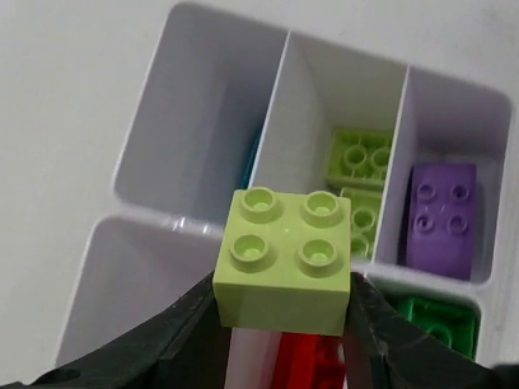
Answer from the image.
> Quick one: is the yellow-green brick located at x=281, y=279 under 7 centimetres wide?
yes
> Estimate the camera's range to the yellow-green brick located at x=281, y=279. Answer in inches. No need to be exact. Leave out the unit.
5
